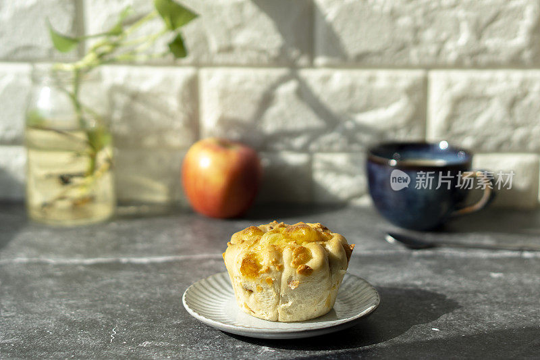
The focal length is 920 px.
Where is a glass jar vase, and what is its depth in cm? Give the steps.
Location: (68, 150)
Opposite edges: (61, 71), (73, 223)
Apparent span = √((73 − 61)² + (223 − 71)²) = 152 px
True span ≈ 14.8 cm
Distance from the camera = focal length × true span ÷ apparent span = 920 × 14.8 ÷ 152 = 89.6 cm
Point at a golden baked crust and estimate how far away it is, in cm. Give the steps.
Location: (287, 269)
Opposite edges: (229, 272), (346, 267)
Apparent span = √((346 − 229)² + (272 − 267)²) = 117 px
True span ≈ 8.2 cm
Distance from the camera = focal length × true span ÷ apparent span = 920 × 8.2 ÷ 117 = 64.5 cm
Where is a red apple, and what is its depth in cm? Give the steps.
Location: (221, 177)
Opposite edges: (200, 140), (241, 214)
Apparent span = √((241 − 200)² + (214 − 140)²) = 85 px
True span ≈ 8.2 cm
Distance from the camera = focal length × true span ÷ apparent span = 920 × 8.2 ÷ 85 = 88.8 cm
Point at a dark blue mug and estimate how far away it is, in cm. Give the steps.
Location: (423, 183)
Opposite edges: (368, 177), (492, 190)
Apparent span = √((492 − 368)² + (190 − 177)²) = 125 px
True span ≈ 11.4 cm
Distance from the camera = focal length × true span ÷ apparent span = 920 × 11.4 ÷ 125 = 83.9 cm
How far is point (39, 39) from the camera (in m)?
0.942
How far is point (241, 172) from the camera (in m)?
0.886
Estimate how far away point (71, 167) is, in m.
0.875
